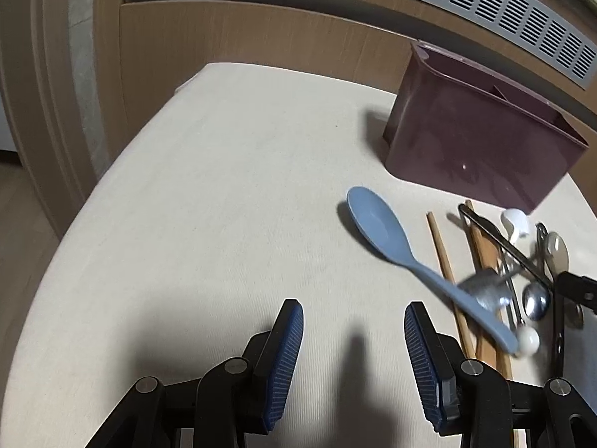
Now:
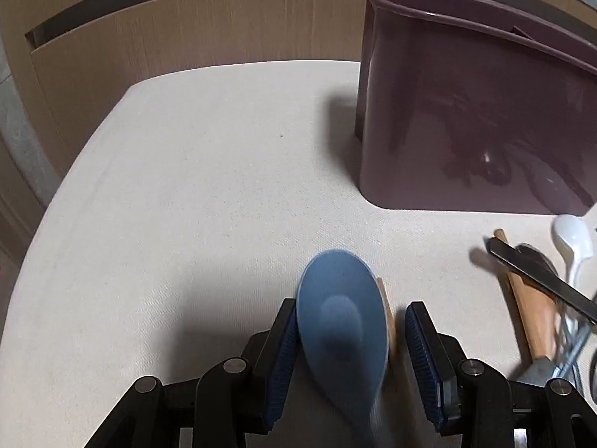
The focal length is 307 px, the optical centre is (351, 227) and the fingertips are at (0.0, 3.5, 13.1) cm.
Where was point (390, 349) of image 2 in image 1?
[403, 238]
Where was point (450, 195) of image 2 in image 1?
[439, 181]
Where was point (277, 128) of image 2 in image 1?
[333, 121]
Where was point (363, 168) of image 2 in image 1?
[389, 155]
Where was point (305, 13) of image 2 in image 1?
[357, 48]
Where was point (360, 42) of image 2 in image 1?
[399, 81]
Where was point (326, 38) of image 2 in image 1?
[366, 69]
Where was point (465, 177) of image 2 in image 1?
[450, 173]
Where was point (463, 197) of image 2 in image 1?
[447, 184]
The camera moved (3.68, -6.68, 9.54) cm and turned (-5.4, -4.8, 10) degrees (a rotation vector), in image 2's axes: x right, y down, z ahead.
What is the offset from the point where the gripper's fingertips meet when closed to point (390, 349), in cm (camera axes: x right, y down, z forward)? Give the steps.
Match in image 1: (403, 238)
Lens distortion: small
Corrected for the turn = (403, 238) rotated by (5.4, 4.8, -10) degrees = (429, 197)
Disparity in y = 197 − 349 = -152 px
Pixels from centre = 197 − 227 = -30 px
Depth = (focal length × move down − pixels from centre × move ahead) ÷ disparity = (307 × (-6.68) − (-30) × 9.54) ÷ (-152) = (-2050.76 − (-286.2)) ÷ (-152) = -1764.56 ÷ (-152) = 11.6 cm
Right of the camera ≈ 1.6 cm
Down from the camera ≈ 4.9 cm
From the fingertips = (right, down, depth) − fingertips = (1.6, 4.9, 11.6) − (0.0, 3.5, 13.1) = (1.6, 1.4, -1.5) cm
Would closing now pinch that exact spot? yes
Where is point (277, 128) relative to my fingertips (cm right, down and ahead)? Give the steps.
Match in image 1: (333, 121)
Lens distortion: small
Corrected for the turn = (333, 121) rotated by (5.4, 4.8, -10) degrees = (337, 91)
Disparity in x = 337 − 277 = 60 px
Pixels from centre = 337 − 351 = -14 px
Depth = (focal length × move right − pixels from centre × move ahead) ÷ disparity = (307 × 3.68 − (-14) × 9.54) ÷ 60 = (1129.76 − (-133.56)) ÷ 60 = 1263.32 ÷ 60 = 21.1 cm
Right of the camera ≈ -5.3 cm
Down from the camera ≈ -7.2 cm
From the fingertips = (right, down, depth) − fingertips = (-5.3, -7.2, 21.1) − (0.0, 3.5, 13.1) = (-5.3, -10.7, 8.0) cm
Would closing now pinch that exact spot? no
